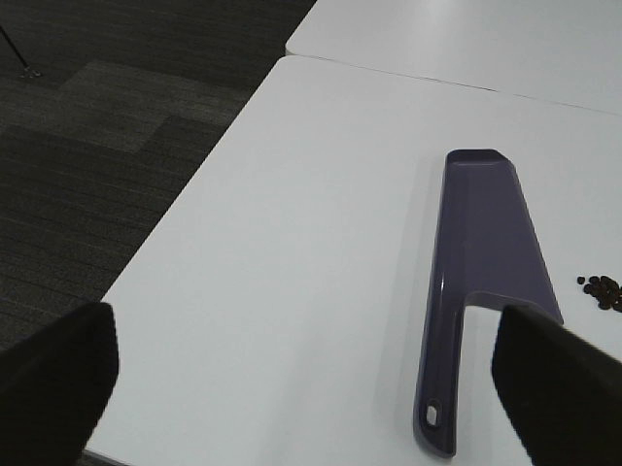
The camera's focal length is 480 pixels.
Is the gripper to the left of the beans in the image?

Yep.

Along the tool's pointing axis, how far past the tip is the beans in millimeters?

279

